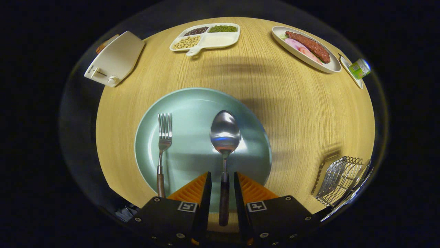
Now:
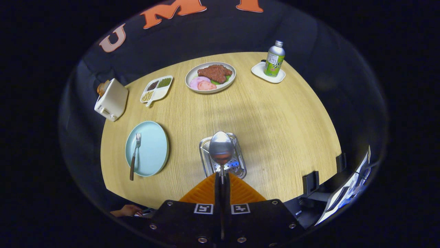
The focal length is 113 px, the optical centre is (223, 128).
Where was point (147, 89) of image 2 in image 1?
[186, 34]
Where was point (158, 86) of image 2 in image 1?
[211, 31]
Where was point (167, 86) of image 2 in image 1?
[232, 33]
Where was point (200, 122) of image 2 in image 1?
[315, 116]
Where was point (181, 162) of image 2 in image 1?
[274, 185]
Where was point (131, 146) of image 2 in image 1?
[147, 140]
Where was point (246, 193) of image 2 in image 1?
on the gripper
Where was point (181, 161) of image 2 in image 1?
[275, 183]
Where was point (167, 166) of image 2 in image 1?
hidden
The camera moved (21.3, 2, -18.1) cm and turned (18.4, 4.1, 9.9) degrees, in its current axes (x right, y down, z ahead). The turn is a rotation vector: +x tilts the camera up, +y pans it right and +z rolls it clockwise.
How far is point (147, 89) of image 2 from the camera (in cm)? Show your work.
In image 1: (186, 34)
Lens distortion: too large to triangulate
Estimated depth: about 43.7 cm
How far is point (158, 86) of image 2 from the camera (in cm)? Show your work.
In image 1: (211, 31)
Lens distortion: too large to triangulate
Estimated depth: about 42.9 cm
